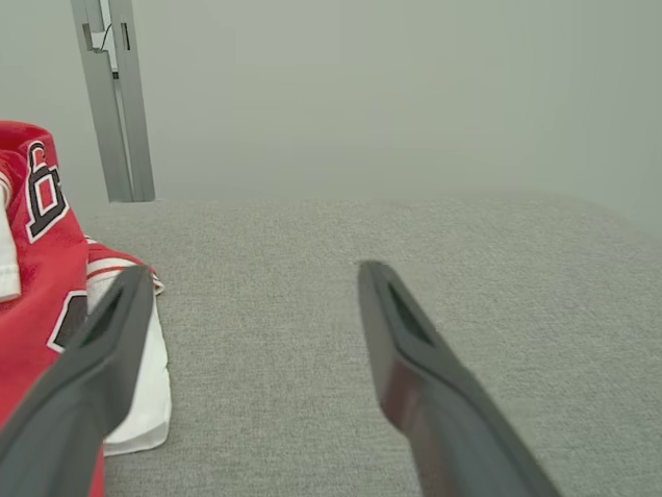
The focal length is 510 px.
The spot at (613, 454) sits 26.4 cm from the camera.
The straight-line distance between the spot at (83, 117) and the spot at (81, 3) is 15.7 cm.
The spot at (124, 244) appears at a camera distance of 38.8 cm.
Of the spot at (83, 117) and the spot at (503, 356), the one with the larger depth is the spot at (83, 117).
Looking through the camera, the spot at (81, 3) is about 63.1 cm away.
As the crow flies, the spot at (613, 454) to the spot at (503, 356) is 7.0 cm.
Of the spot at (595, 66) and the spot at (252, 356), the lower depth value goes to the spot at (252, 356).
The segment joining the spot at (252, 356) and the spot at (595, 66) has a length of 74.2 cm.
